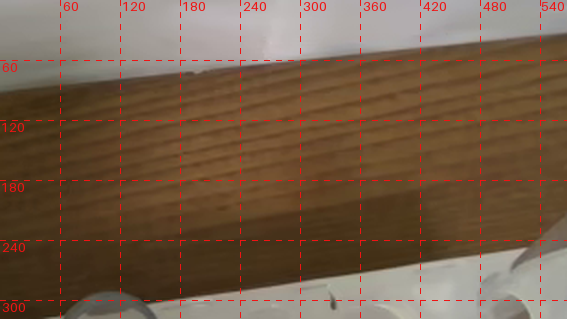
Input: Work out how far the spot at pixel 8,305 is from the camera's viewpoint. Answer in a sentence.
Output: The depth at the spot at pixel 8,305 is 8.3 inches.
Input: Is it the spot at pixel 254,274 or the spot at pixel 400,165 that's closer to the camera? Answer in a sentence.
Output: Of the spot at pixel 254,274 and the spot at pixel 400,165, the shallower in depth is the spot at pixel 254,274.
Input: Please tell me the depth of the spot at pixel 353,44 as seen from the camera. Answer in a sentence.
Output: The camera sees the spot at pixel 353,44 at a depth of 12.2 inches.
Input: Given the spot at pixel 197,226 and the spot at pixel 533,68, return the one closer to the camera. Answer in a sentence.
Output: Of the spot at pixel 197,226 and the spot at pixel 533,68, the shallower in depth is the spot at pixel 197,226.
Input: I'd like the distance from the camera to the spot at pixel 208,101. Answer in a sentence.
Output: Seen from the camera, the spot at pixel 208,101 lies at a depth of 11.1 inches.
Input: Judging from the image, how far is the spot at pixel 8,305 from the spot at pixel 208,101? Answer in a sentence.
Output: The distance separating the spot at pixel 8,305 and the spot at pixel 208,101 is roughly 5.1 inches.
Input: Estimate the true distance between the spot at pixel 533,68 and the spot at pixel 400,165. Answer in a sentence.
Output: The Euclidean distance from the spot at pixel 533,68 to the spot at pixel 400,165 measures 3.9 inches.
